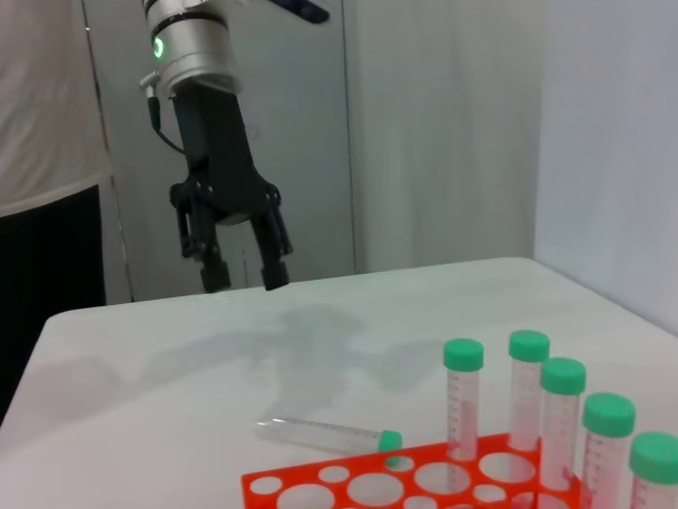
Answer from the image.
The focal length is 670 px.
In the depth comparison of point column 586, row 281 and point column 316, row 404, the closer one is point column 316, row 404.
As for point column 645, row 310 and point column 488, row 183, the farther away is point column 488, row 183.
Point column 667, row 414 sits five hundred sixteen millimetres from the camera.
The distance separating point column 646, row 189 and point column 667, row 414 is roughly two hundred sixty-four millimetres.
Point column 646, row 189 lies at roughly six hundred ninety millimetres from the camera.
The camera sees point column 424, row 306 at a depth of seven hundred sixty-one millimetres.
